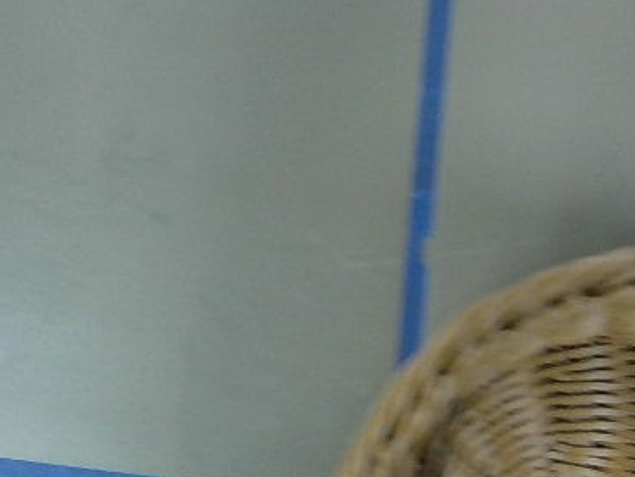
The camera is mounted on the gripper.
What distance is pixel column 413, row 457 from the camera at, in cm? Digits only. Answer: 31.2
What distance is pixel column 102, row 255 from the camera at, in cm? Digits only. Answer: 33.1
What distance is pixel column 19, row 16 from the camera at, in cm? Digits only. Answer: 33.0
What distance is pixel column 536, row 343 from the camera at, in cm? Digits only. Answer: 31.0
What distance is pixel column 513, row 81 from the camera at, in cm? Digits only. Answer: 32.9
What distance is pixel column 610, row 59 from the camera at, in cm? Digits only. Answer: 32.9
